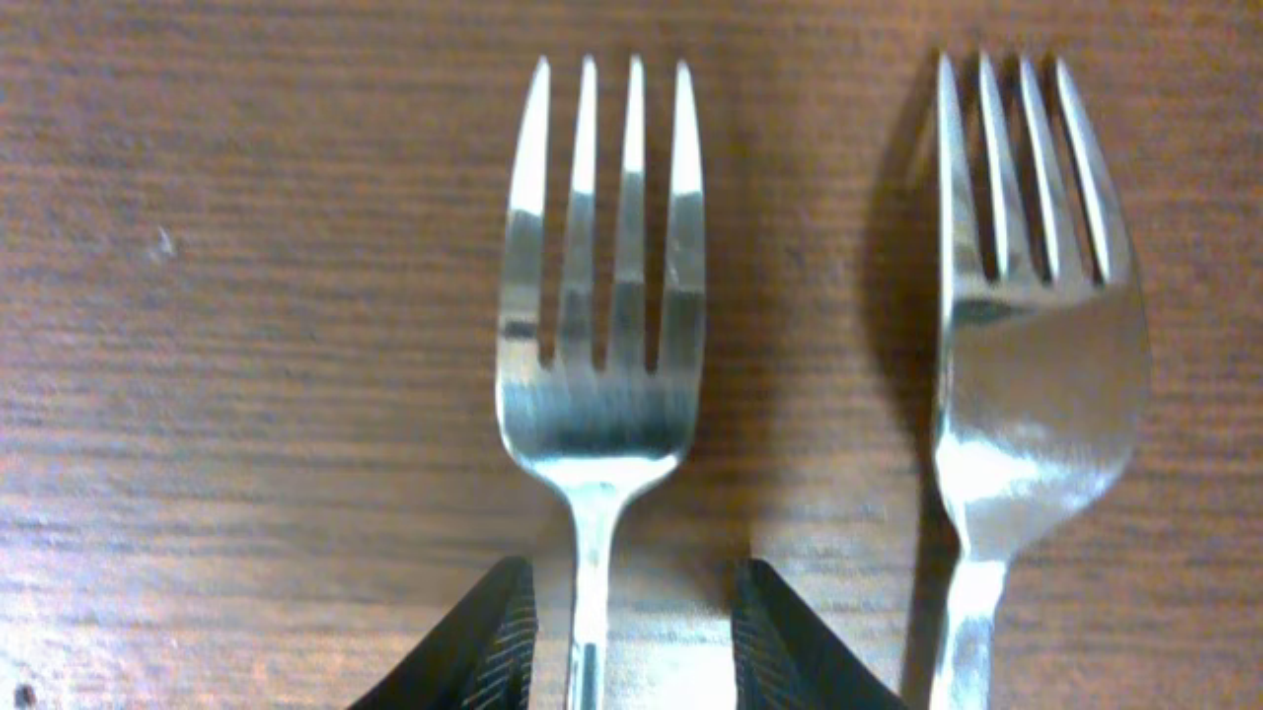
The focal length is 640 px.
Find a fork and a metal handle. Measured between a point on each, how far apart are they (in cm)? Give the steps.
Fork: pixel (1040, 395), depth ~ 7.8 cm
Metal handle: pixel (962, 663), depth ~ 9.5 cm
Offset across the image ~ 4.1 cm
Depth offset = 9.5 - 7.8 = 1.7 cm
Total distance = sqrt(offset across the image**2 + depth offset**2) = sqrt(4.1**2 + 1.7**2) = 4.4 cm
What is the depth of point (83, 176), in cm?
9.0
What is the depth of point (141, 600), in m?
0.097
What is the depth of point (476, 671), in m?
0.065
